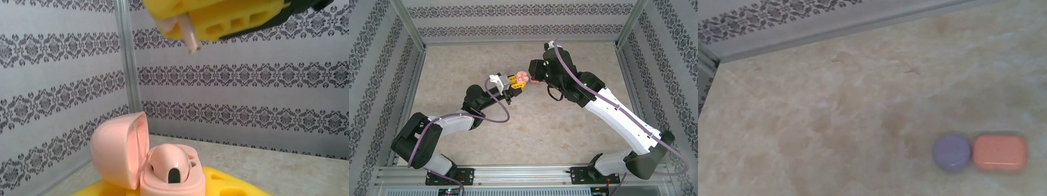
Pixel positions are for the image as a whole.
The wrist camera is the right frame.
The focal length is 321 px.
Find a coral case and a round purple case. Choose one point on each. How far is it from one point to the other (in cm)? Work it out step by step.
Coral case: at (1000, 151), depth ≈ 38.7 cm
Round purple case: at (952, 151), depth ≈ 41.5 cm
Offset across the image ≈ 4.7 cm
Depth offset = 41.5 - 38.7 = 2.8 cm
Total distance = √(offset across the image² + depth offset²) = √(4.7² + 2.8²) = 5.5 cm
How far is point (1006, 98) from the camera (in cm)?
43.4
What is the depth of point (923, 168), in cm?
44.4
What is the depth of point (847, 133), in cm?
53.3
